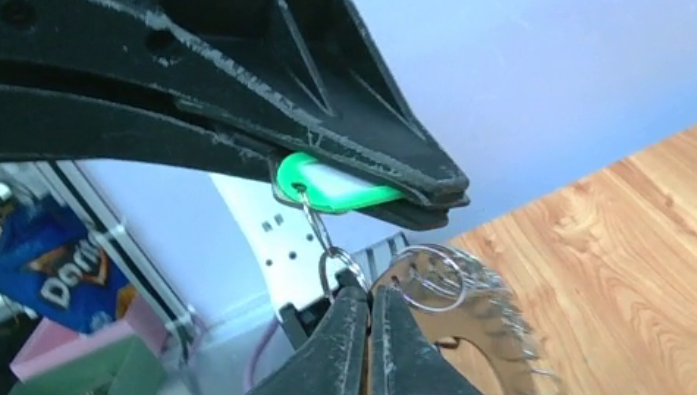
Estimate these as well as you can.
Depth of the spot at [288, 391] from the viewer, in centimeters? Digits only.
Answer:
8.4
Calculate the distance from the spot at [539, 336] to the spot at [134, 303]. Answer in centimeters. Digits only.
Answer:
49.6
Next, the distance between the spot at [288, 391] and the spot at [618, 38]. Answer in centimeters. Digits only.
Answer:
71.1
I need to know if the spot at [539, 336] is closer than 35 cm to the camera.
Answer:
no
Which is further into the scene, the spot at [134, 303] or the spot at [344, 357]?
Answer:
spot at [134, 303]
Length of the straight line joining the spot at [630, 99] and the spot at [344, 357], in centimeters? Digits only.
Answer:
71.6
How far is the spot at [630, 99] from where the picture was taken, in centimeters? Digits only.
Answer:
72.0
